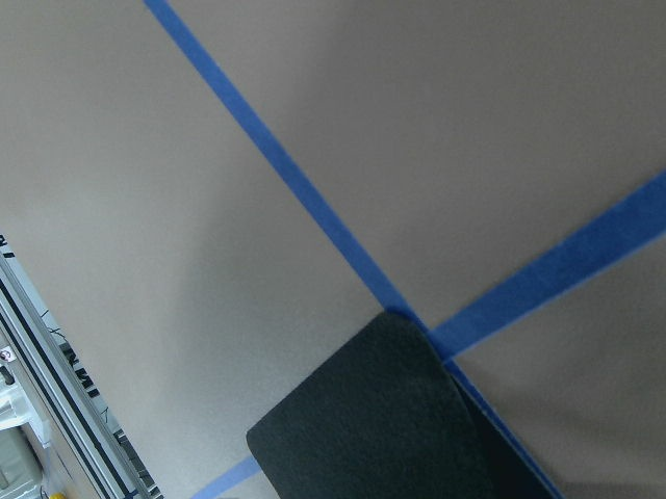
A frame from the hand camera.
In this image, the depth of the spot at pixel (625, 455) is roughly 0.12m.
The spot at pixel (216, 58) and the spot at pixel (458, 186) are 0.10m apart.
Measured in 3D, the distance from the spot at pixel (96, 122) to the spot at pixel (305, 314) is 0.17m.
Looking through the camera, the spot at pixel (53, 23) is about 0.25m away.
For the spot at pixel (96, 122) versus the spot at pixel (216, 58), closer to the camera is the spot at pixel (216, 58).
Between the spot at pixel (142, 351) and the spot at pixel (458, 186), the one lying at greater depth is the spot at pixel (142, 351).
